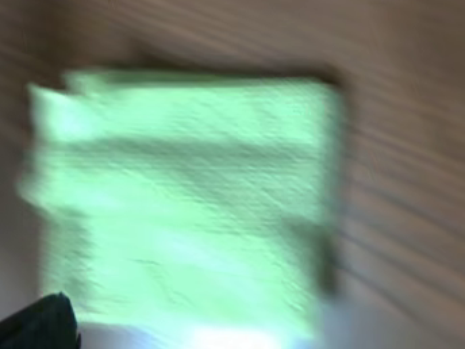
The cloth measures 0.13 meters across.
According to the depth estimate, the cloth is 0.22 meters from the camera.
